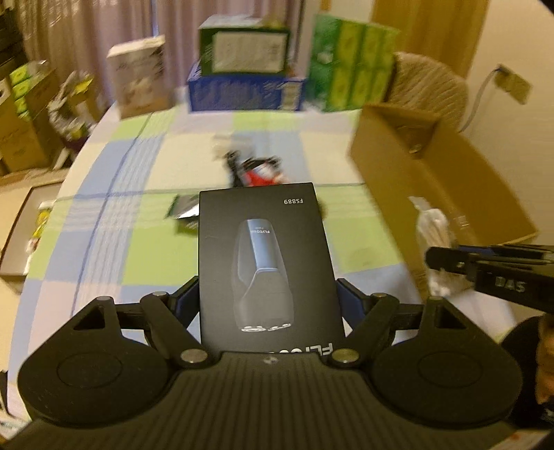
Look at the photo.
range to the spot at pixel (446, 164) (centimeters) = 47.0
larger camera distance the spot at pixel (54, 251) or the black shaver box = spot at pixel (54, 251)
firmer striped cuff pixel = Not in view
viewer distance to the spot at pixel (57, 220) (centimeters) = 33.2
